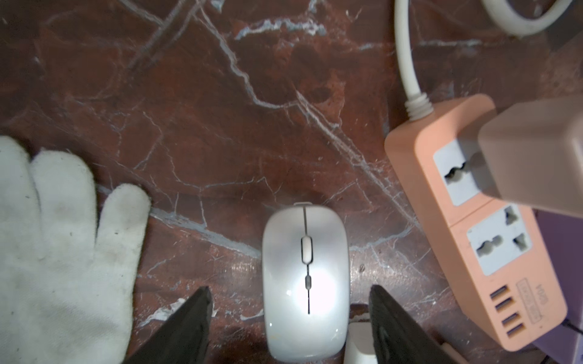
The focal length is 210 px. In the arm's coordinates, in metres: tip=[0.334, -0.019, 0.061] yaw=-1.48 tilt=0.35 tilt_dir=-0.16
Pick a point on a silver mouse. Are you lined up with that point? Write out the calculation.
Silver mouse: at (305, 277)
Where the gripper would land: (285, 264)
Error right in the image ≈ 0.011 m
Error up in the image ≈ -0.008 m
Image right, in the arm's axes = (cos(yaw), sin(yaw)) = (cos(-1.48), sin(-1.48)) = (0.091, -0.996)
Image up, in the arm's axes = (-sin(yaw), cos(yaw)) = (0.996, 0.091)
Move = error right * image right + error up * image up = 0.011 * (0.091, -0.996) + (-0.008) * (0.996, 0.091) = (-0.007, -0.012) m
Goal = tip + move = (0.334, -0.019) + (-0.007, -0.012) = (0.327, -0.031) m
Length of the move = sqrt((-0.007)^2 + (-0.012)^2) = 0.014 m
Lined up (within 0.02 m)? 0.014 < 0.02, so yes
